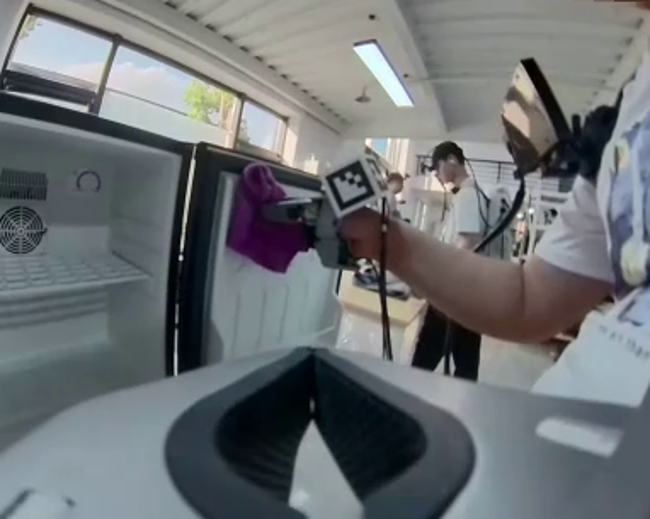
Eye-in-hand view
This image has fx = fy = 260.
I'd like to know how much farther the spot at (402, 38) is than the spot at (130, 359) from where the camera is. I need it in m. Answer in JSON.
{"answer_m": 1.12}
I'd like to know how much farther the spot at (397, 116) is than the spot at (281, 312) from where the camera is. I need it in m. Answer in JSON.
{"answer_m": 3.10}
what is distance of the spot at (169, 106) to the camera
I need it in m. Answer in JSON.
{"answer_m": 2.13}
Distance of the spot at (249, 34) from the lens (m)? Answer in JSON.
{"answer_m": 1.92}
